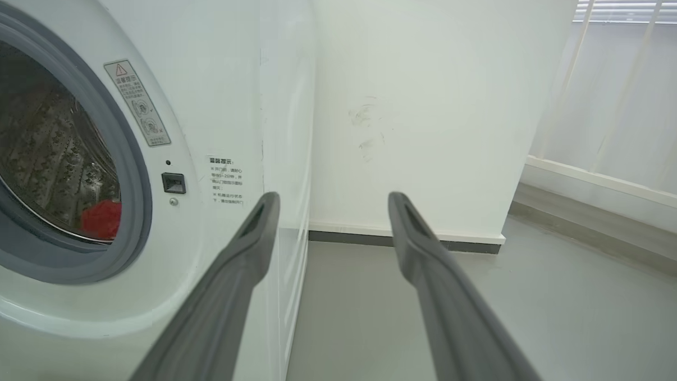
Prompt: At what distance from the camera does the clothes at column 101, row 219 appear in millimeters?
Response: Roughly 531 mm.

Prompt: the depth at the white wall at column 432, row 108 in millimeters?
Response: 832 mm.

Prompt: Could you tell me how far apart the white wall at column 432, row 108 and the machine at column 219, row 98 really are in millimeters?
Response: Around 734 mm.

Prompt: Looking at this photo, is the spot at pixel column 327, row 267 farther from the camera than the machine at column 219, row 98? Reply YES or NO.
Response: YES

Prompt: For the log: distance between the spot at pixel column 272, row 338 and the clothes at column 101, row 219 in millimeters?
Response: The distance is about 441 mm.

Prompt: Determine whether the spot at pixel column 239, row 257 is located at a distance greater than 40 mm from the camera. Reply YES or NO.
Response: YES

